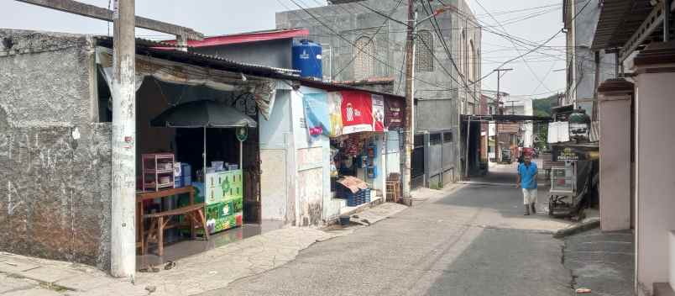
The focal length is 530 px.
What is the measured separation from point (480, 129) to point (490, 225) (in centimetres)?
2381

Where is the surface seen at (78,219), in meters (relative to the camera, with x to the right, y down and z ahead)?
(-3.83, 1.05, 7.76)

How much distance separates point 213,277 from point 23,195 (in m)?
3.34

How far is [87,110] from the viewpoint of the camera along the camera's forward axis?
303 inches

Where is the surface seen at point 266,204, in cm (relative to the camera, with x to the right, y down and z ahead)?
(-161, 129, 1192)

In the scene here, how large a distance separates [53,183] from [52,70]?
1718 mm

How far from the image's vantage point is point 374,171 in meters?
18.0

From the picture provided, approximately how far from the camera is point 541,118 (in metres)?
28.8

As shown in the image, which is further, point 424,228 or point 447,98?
point 447,98

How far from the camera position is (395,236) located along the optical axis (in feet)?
38.1

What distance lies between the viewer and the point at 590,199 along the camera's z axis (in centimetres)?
1434

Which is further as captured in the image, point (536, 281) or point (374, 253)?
point (374, 253)

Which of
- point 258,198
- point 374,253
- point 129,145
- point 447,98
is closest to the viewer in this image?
point 129,145

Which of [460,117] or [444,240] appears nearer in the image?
[444,240]

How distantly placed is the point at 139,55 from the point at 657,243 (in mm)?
7270

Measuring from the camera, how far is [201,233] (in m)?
10.3

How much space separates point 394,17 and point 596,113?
14.0 meters

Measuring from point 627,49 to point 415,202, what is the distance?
1060 cm

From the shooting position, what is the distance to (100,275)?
7.42 metres

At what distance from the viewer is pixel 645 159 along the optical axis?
5.92 m

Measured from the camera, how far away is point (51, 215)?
26.3 feet

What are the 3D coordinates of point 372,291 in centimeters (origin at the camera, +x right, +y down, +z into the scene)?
(47, 194, 713)

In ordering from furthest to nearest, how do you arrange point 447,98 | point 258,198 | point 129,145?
point 447,98 > point 258,198 > point 129,145
